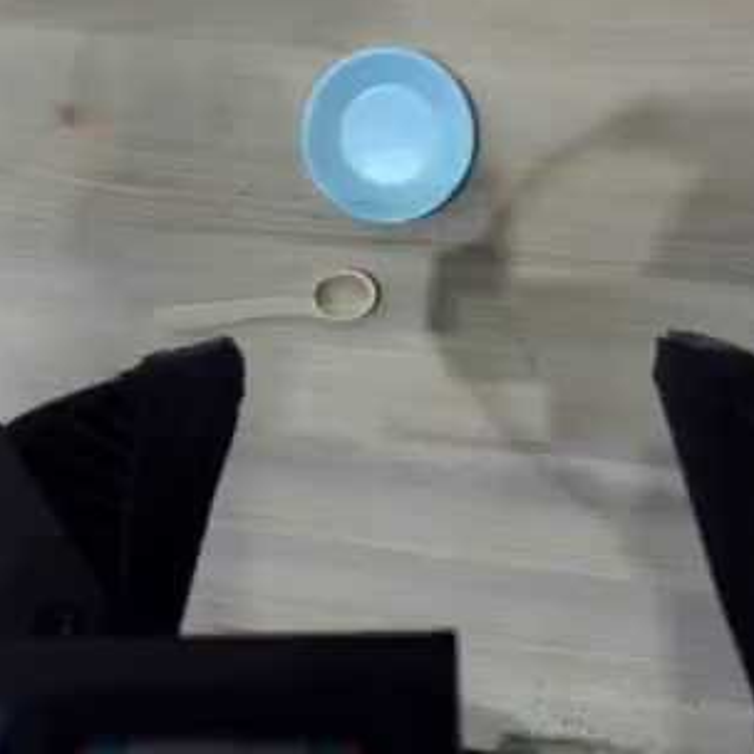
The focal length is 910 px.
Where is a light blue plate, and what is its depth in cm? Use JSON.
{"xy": [385, 132], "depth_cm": 41.6}
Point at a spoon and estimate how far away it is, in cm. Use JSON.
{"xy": [261, 306], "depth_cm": 43.7}
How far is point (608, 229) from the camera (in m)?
0.413
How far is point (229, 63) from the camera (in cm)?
42.5
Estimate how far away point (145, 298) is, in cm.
44.5
